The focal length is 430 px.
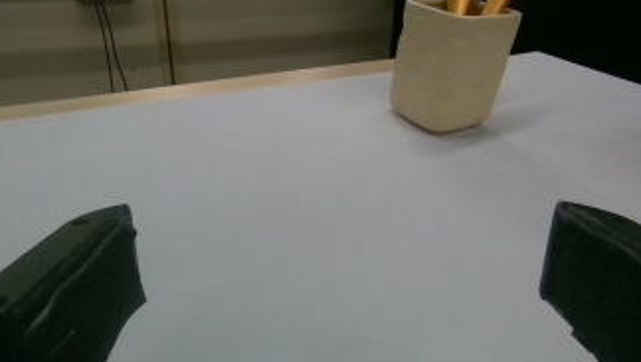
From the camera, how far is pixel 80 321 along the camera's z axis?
68 mm

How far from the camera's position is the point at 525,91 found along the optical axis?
54.3 centimetres

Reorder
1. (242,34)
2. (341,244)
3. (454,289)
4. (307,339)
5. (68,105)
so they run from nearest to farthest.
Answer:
1. (307,339)
2. (454,289)
3. (341,244)
4. (68,105)
5. (242,34)

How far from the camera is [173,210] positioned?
283 mm

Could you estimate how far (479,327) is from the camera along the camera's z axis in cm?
22.5

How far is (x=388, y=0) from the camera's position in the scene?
1.894 meters

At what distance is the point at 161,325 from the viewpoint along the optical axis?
0.677ft

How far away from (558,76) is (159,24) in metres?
1.226

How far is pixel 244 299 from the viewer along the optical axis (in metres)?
0.225

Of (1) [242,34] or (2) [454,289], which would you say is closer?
(2) [454,289]

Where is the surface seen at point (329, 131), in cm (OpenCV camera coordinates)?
(0.8, -4.6, 40.5)

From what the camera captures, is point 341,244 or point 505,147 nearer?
point 341,244

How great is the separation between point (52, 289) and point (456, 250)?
0.249m

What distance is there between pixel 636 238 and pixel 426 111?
1.116 ft

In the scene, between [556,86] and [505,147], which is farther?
[556,86]

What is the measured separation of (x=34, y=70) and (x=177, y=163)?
122.2cm

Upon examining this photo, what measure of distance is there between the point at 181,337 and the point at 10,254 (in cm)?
12.2

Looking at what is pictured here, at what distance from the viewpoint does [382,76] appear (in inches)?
21.67

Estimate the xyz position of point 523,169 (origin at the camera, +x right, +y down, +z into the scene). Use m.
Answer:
(0.171, -0.010, 0.373)

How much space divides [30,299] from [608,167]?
446mm

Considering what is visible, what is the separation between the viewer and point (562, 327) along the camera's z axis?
23.0 cm

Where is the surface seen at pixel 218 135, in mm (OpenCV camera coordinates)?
(-91, -40, 379)

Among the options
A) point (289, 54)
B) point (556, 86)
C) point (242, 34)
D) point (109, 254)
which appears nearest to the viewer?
point (109, 254)
